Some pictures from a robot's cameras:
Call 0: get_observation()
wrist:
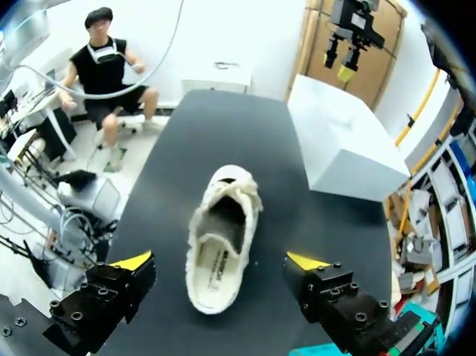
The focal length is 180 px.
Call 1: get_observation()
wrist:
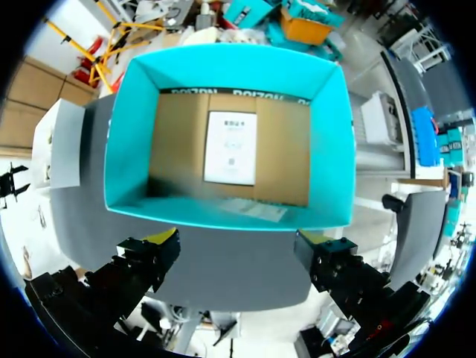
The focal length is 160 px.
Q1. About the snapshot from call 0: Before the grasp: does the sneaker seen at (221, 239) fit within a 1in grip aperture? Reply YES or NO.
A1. NO.

